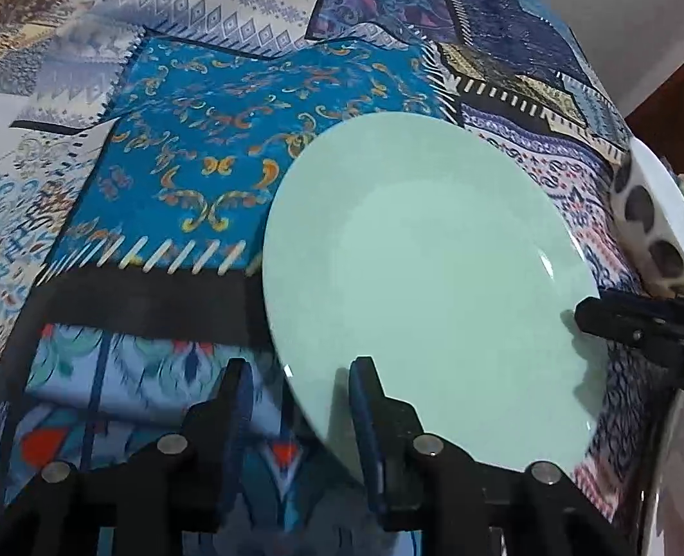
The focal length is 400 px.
(1) From the camera, how far is the patchwork cloth at (201, 162) in centimetres?
Solution: about 15.5 cm
(2) what depth is point (51, 522) at
(in centimetres)
Solution: about 4.4 cm
(3) Please tell me the depth of point (112, 176) as seen from the camera. (in centimetres)
Solution: about 17.3 cm
(4) What's the distance to point (464, 165) from the camera position in centimetres?
Solution: about 17.8 cm
(5) Point (464, 165) to the patchwork cloth at (201, 162), how far in centimetres?
Solution: about 12.0 cm
